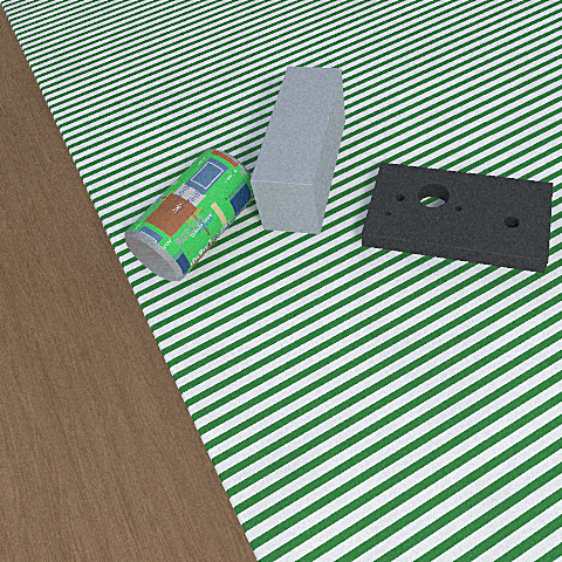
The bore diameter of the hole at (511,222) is 1.4 cm.
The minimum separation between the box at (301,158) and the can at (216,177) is 0.9 cm.
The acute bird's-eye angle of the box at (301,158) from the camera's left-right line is 78 deg.
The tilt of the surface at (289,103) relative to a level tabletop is 0 deg.
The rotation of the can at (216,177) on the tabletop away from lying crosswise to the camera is 55 deg.
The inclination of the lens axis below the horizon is 55 deg.
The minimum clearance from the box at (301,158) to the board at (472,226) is 4.3 cm.
